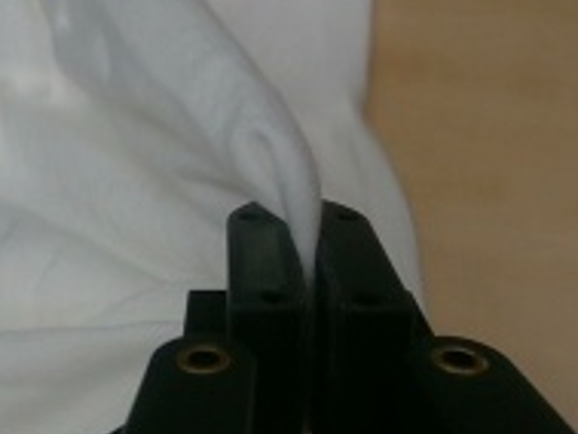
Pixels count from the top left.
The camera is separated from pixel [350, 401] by 8.2 cm.
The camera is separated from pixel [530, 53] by 32.6 cm.
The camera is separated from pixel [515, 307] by 24.0 cm.
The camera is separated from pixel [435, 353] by 7.6 cm.
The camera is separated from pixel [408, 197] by 27.6 cm.
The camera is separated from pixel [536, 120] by 29.7 cm.
